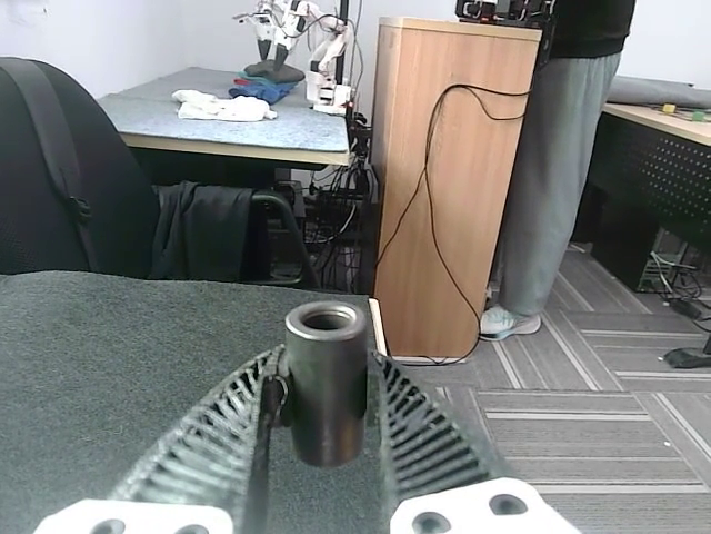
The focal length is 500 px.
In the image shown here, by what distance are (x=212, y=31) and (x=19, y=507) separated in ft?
4.758

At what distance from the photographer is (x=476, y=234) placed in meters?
1.117

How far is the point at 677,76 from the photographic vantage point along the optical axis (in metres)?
1.886

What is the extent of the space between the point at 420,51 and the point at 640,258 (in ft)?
4.050

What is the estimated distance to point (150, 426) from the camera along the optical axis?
28.8 cm

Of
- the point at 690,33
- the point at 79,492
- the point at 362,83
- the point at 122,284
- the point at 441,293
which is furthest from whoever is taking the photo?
the point at 690,33

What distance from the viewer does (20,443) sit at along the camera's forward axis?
10.67 inches

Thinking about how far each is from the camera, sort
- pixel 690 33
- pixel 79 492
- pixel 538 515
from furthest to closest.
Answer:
pixel 690 33
pixel 79 492
pixel 538 515

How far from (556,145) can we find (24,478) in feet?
3.663

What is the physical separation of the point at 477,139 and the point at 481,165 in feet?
0.184

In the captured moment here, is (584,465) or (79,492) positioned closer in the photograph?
(79,492)

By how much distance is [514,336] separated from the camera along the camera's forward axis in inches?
55.04

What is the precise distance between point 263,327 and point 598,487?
0.910 m

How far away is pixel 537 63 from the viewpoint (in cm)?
102.4

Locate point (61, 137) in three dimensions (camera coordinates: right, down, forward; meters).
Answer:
(-0.294, -0.123, 0.514)

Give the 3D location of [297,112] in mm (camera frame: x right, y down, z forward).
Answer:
(-106, -285, 984)

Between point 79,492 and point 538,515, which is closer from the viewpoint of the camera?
point 538,515

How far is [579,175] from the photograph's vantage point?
1154mm

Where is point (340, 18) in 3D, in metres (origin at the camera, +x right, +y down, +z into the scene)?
(-0.025, -0.533, 1.123)

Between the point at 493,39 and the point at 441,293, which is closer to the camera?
the point at 493,39

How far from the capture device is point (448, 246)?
112.7 cm

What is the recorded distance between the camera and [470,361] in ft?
4.224

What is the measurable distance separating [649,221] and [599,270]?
228mm
